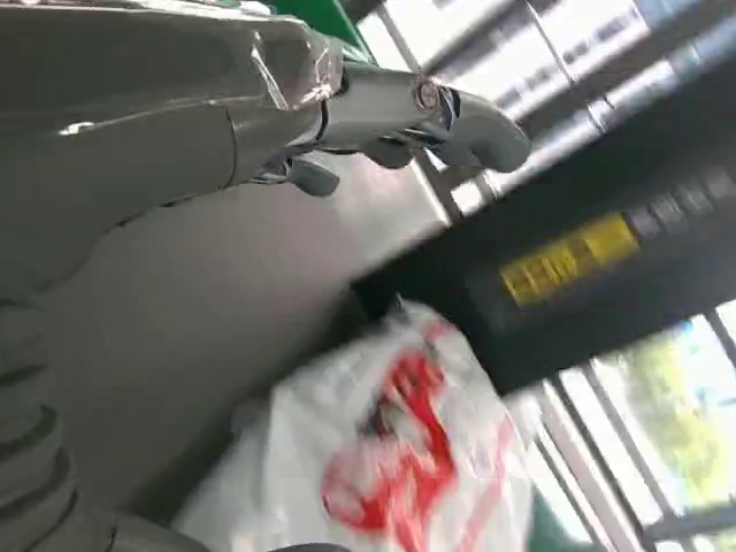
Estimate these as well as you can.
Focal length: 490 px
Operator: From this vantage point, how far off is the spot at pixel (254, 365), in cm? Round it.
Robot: 30
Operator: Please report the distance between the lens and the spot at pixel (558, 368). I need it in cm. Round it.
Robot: 36
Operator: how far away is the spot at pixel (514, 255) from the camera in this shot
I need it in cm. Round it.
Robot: 36
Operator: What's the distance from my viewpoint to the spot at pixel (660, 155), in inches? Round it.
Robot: 12
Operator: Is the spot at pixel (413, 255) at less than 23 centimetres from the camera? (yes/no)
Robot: No
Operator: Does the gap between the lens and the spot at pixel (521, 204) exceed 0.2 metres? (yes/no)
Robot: Yes
